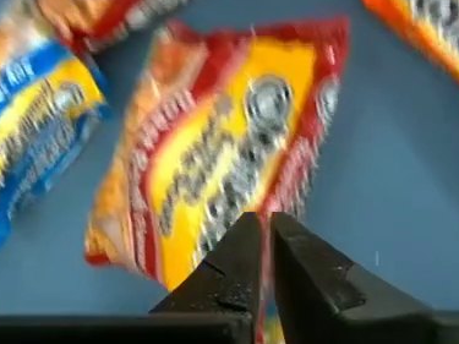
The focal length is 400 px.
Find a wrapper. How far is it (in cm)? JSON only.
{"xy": [229, 114], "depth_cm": 16.9}
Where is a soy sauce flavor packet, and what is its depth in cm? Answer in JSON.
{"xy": [17, 112], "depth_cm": 23.9}
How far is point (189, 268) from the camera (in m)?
0.16
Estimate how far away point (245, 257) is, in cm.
7.7
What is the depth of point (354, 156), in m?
0.19
